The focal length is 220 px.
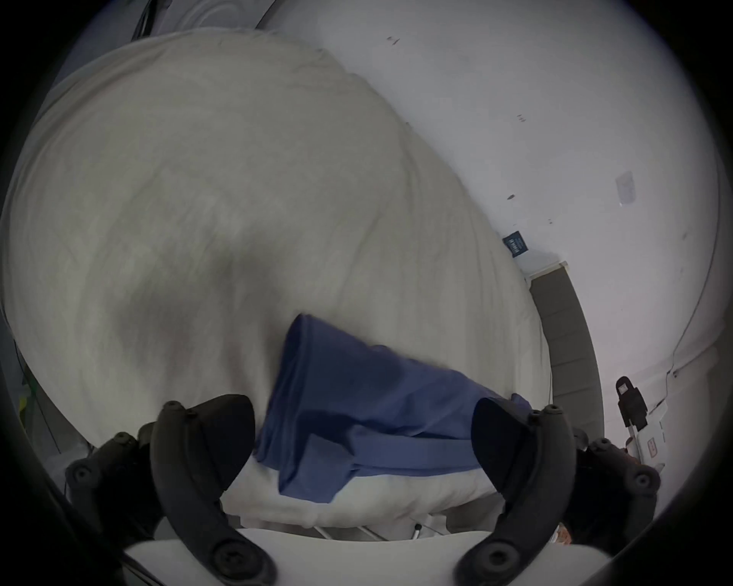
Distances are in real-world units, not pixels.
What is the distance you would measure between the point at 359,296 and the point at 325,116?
0.312 metres

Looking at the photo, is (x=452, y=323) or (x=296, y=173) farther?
(x=452, y=323)

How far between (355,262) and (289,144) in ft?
0.564

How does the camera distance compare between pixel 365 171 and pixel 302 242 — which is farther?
pixel 365 171

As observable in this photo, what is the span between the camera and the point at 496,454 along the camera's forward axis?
60 mm

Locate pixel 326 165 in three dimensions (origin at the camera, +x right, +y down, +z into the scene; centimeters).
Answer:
(-5.2, -16.6, 24.5)

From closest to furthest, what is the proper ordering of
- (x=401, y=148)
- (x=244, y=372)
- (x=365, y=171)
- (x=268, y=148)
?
1. (x=244, y=372)
2. (x=268, y=148)
3. (x=365, y=171)
4. (x=401, y=148)

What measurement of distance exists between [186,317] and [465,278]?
459 millimetres

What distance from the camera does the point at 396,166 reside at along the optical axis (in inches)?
14.95

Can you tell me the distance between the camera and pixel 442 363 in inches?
11.15

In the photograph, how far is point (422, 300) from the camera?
0.300m

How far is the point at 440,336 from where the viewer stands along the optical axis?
11.90 inches

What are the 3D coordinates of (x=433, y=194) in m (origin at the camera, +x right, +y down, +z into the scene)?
(0.156, -0.234, 0.460)

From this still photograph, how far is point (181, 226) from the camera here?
0.124 metres

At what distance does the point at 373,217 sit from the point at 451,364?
0.238m

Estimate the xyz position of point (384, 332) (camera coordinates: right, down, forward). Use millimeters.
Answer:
(19, 42, 231)

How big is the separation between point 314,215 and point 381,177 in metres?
0.175

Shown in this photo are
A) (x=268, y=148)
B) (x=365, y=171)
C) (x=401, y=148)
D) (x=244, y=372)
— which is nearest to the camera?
(x=244, y=372)

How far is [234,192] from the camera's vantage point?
0.161m

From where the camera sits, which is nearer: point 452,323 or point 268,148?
point 268,148

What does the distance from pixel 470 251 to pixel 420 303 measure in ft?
1.026

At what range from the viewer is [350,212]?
9.83 inches

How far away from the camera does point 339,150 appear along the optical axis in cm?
27.3
